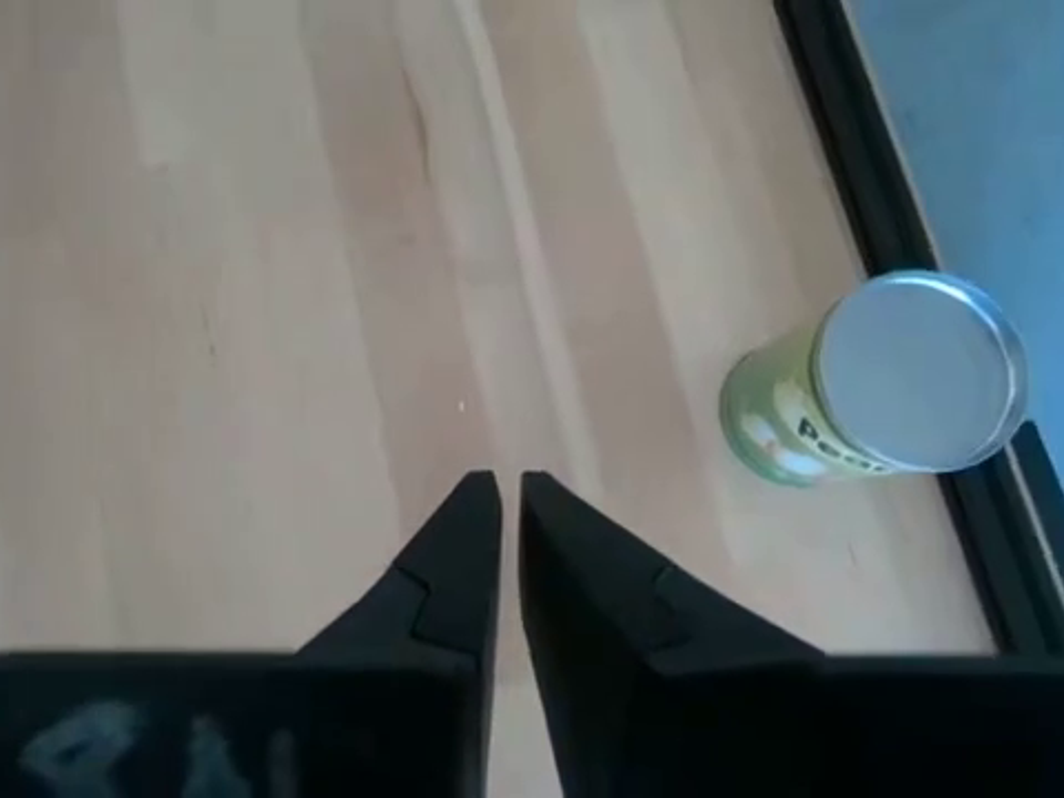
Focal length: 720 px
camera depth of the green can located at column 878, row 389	24 centimeters.
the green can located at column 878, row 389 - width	6 centimeters.
